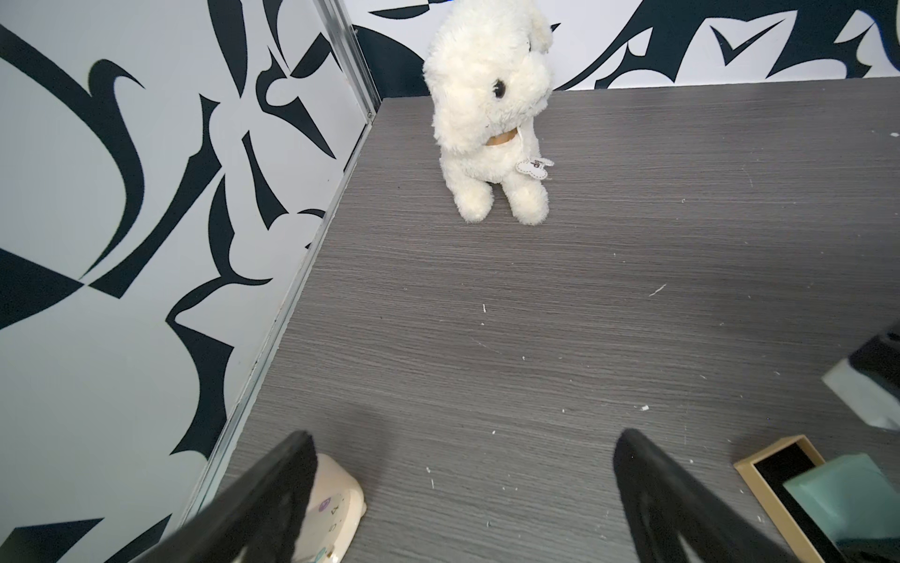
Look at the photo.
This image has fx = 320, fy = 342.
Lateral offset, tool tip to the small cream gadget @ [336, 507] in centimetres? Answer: 9.6 centimetres left
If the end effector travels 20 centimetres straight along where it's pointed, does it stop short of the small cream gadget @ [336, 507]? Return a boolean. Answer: false
